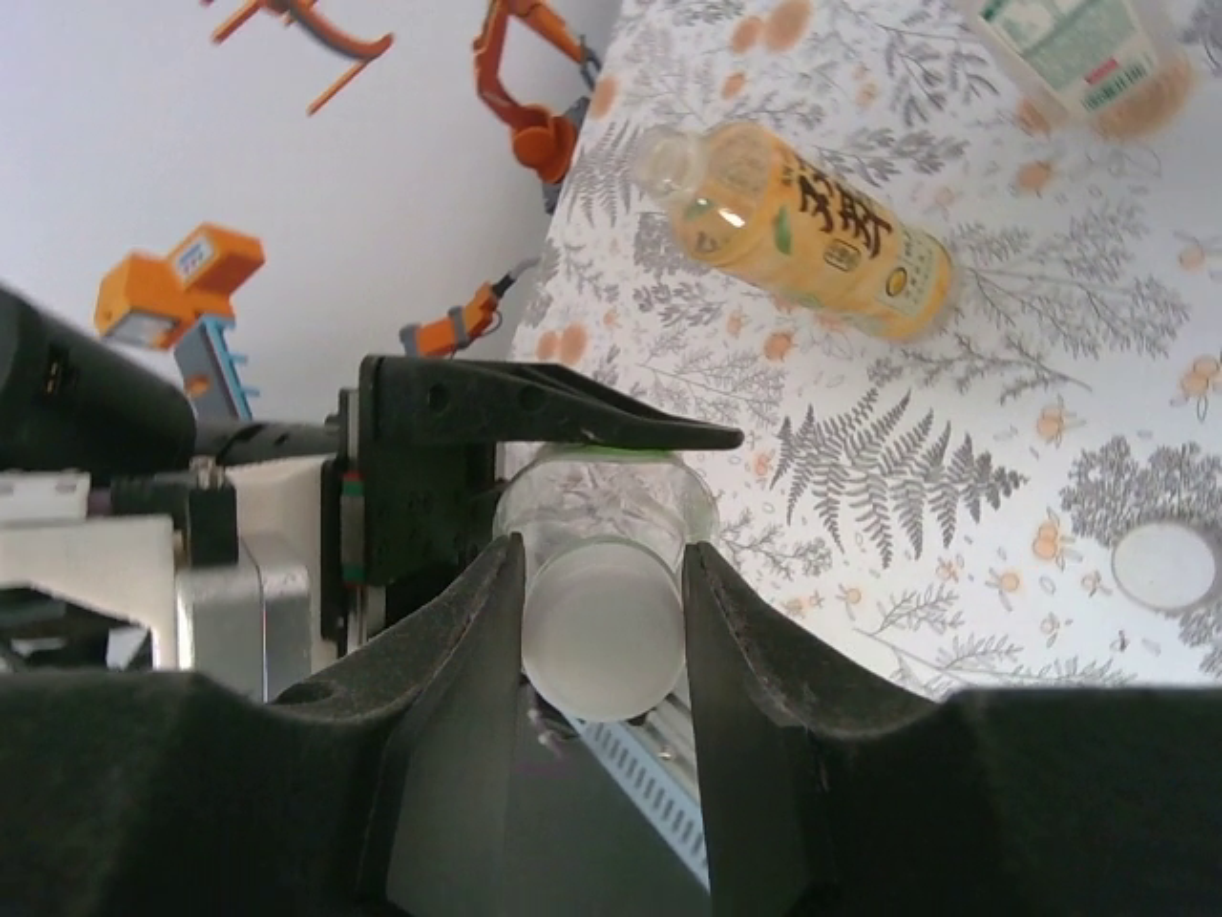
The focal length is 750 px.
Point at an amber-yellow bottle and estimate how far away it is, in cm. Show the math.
Pixel: (760, 214)
Edge pixels: (764, 287), (817, 169)
Span in pixels = sqrt((817 - 764)**2 + (287 - 169)**2) = 129 px
Physical span ~ 5.6 cm
Distance from the camera = focal length * physical span / span in pixels = 750 * 5.6 / 129 = 32.6 cm
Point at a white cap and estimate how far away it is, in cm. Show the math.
Pixel: (604, 606)
Edge pixels: (603, 541), (603, 721)
Span in pixels = 721 - 541 = 180 px
Physical span ~ 3.7 cm
Distance from the camera = focal length * physical span / span in pixels = 750 * 3.7 / 180 = 15.4 cm
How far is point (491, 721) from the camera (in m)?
0.102
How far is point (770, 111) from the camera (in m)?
0.543
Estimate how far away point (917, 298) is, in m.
0.393
